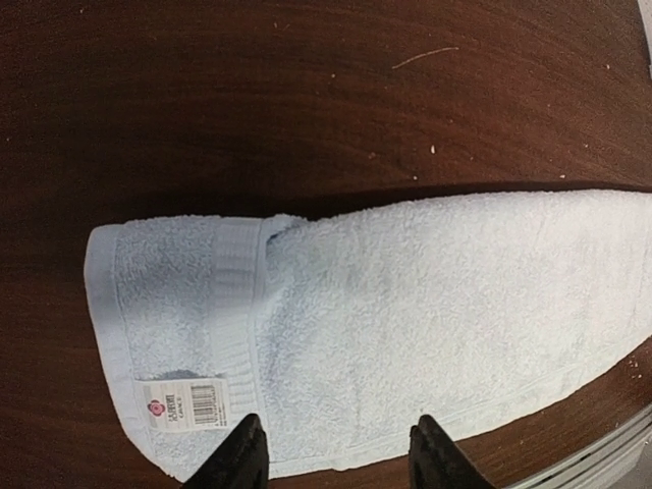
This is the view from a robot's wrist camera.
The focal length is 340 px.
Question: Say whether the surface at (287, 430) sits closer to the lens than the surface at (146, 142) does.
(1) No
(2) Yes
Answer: 1

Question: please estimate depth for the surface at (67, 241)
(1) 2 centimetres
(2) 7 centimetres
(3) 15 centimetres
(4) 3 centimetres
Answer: 3

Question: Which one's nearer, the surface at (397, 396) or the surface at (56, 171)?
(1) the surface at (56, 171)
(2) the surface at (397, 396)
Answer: 1

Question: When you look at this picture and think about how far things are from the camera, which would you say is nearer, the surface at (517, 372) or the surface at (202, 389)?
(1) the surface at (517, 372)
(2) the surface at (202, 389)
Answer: 2

